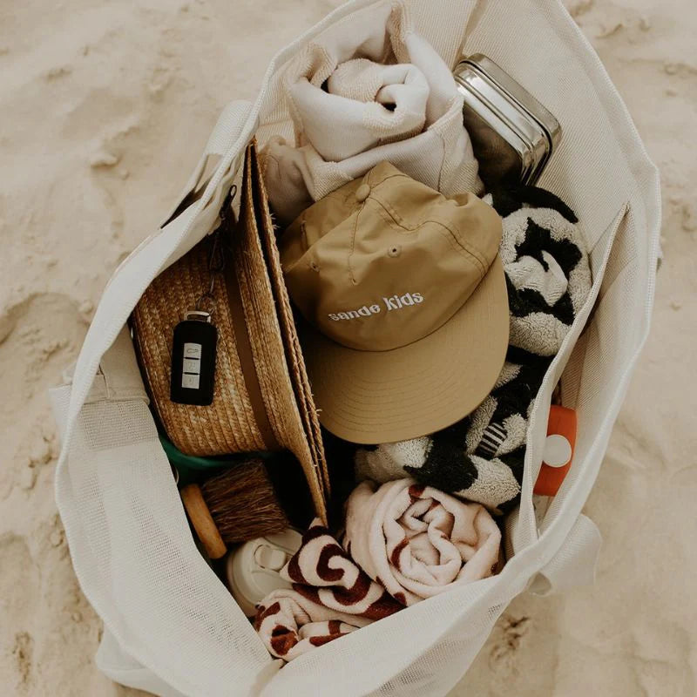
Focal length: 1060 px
measured depth of the beige baseball cap:
33.5 inches
the straw hat distance to camera:
33.9 inches
the point at 476,38 depth (from camera):
38.1 inches
the black and white animal print towel @ 525,367 depth from viewpoint:
36.3 inches
depth reading for the wooden handled brush:
36.3 inches
lens-to-stainless steel tin distance:
36.5 inches
depth to the brown and cream patterned towel @ 419,538:
34.4 inches
nearer of the point at 173,104 and the point at 110,391:
the point at 110,391
